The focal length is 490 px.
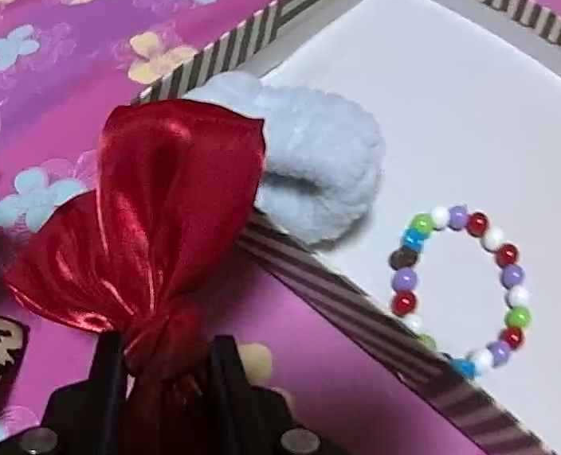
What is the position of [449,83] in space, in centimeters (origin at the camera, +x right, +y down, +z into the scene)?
(9.6, -7.6, 24.8)

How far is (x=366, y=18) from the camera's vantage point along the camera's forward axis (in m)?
0.274

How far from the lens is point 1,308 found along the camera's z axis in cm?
16.8

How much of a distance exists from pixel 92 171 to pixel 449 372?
168 millimetres

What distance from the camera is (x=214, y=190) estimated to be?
109mm

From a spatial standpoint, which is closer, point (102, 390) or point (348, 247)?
point (102, 390)

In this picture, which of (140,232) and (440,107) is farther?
(440,107)

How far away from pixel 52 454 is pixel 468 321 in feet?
0.513

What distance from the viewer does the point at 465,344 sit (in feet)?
0.566

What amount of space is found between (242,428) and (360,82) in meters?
0.199

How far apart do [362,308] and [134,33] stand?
209 millimetres

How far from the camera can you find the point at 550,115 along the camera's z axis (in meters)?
0.243

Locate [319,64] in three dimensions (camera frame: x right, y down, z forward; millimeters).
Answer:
(23, -85, 248)

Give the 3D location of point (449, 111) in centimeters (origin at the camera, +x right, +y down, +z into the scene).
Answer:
(8.9, -5.8, 23.6)

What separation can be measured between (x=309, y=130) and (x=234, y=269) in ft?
0.196

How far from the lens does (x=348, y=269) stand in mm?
186

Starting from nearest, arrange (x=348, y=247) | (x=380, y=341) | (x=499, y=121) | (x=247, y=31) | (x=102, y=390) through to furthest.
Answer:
(x=102, y=390) < (x=380, y=341) < (x=348, y=247) < (x=247, y=31) < (x=499, y=121)

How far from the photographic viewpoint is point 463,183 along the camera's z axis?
0.699ft

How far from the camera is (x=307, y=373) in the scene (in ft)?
0.549

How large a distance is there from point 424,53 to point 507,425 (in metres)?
0.204

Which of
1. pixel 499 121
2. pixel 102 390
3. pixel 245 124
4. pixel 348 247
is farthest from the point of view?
pixel 499 121

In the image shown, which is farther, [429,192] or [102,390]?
[429,192]

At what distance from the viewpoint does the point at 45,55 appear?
24.9 centimetres
